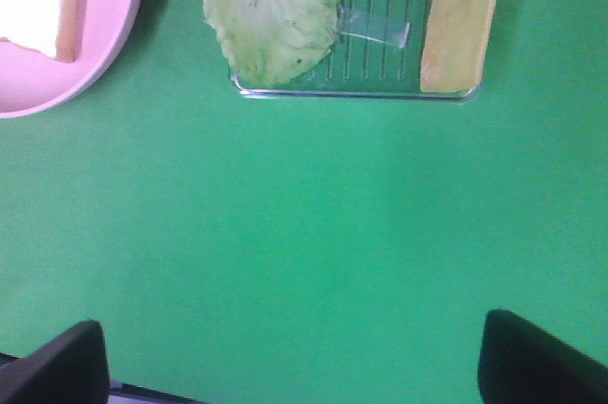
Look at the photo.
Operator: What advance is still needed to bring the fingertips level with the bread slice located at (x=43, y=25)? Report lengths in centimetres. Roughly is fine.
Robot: 24
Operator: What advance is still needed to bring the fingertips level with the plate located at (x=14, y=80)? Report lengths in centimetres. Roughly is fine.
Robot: 26
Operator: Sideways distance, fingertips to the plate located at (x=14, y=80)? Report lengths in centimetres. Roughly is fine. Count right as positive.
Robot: -18
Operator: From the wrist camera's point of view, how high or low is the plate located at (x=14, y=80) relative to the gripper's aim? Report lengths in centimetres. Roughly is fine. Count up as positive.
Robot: 4
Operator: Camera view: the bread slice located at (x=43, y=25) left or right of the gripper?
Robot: left
